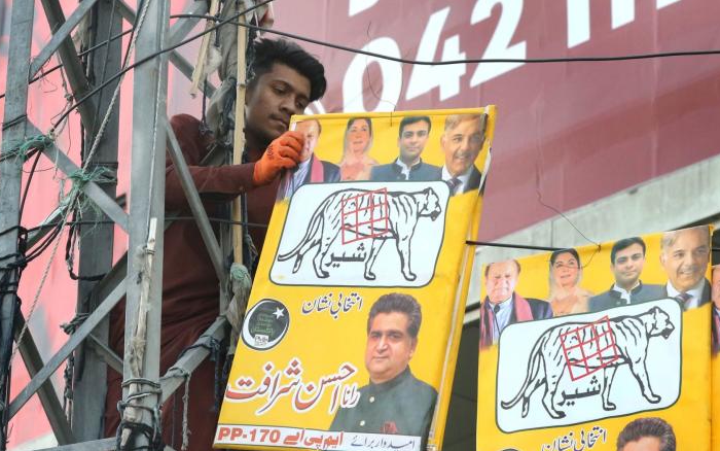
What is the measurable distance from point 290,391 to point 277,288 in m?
0.56

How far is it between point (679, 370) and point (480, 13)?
4829 millimetres

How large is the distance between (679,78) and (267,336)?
422cm

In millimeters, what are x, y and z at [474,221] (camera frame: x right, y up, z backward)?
(565, 18, -9073)

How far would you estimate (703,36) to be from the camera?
11.8m

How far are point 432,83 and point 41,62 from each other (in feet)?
16.2

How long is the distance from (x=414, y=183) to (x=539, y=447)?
4.79ft

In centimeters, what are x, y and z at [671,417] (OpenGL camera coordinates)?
(151, -93, -892)

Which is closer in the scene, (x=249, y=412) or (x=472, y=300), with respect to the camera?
(x=249, y=412)

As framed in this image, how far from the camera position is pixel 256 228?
962 cm

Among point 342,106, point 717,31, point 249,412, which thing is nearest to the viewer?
point 249,412

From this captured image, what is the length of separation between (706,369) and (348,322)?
1.77 m

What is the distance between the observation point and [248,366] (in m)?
8.77

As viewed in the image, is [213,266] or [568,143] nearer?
[213,266]

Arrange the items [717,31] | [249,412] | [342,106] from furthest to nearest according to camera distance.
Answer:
[342,106]
[717,31]
[249,412]

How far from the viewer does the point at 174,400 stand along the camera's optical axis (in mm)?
8831

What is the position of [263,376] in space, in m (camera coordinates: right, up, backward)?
(-0.46, -0.72, -8.71)

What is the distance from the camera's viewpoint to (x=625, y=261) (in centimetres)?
944

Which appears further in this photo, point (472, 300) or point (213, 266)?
point (472, 300)

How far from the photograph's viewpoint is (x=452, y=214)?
8986 mm

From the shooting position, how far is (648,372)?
9065 millimetres

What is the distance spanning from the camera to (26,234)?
8.84 metres

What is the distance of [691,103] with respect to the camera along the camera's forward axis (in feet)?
38.7
